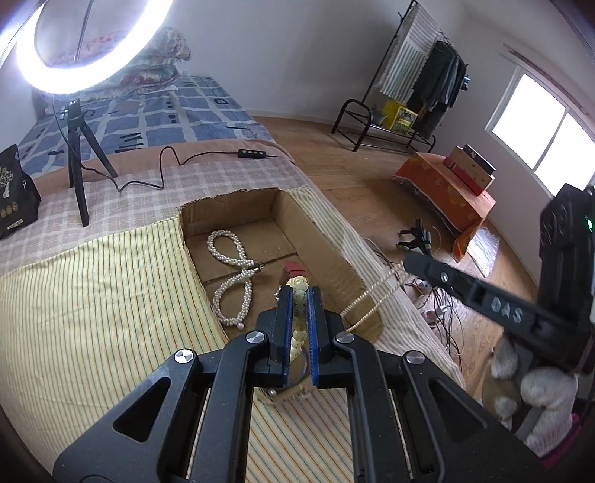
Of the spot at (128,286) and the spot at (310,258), the spot at (128,286) is lower.
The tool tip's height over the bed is 0.15 meters.
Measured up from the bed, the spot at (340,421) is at 0.00 meters.
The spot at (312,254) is 0.03 meters above the bed.
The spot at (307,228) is 0.05 meters above the bed.
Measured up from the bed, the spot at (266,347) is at 0.19 meters.
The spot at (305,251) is 0.02 meters above the bed.
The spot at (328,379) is 0.20 meters above the bed.
